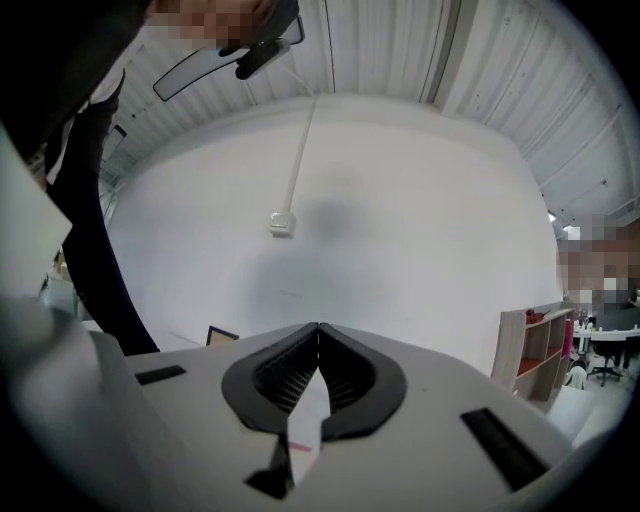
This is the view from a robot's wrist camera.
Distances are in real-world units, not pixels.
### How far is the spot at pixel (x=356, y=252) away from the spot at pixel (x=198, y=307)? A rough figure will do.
74 centimeters.

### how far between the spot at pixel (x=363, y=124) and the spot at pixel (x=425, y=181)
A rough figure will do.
51 centimeters.

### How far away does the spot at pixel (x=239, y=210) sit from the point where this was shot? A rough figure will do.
66 centimeters.

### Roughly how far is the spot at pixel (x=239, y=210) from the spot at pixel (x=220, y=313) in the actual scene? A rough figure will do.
47 centimeters.

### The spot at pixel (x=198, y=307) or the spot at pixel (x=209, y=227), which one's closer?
The spot at pixel (x=198, y=307).

